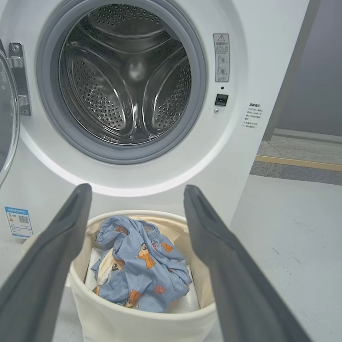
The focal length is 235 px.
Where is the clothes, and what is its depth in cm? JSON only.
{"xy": [141, 265], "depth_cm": 44.1}
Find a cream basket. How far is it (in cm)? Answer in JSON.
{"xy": [136, 327], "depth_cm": 37.7}
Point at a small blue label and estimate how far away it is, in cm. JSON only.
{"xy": [18, 221], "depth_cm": 66.9}
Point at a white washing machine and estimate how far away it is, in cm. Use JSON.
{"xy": [246, 156], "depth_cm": 49.8}
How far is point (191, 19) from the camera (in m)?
0.397
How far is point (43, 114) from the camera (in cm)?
51.4
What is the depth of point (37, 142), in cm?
54.9
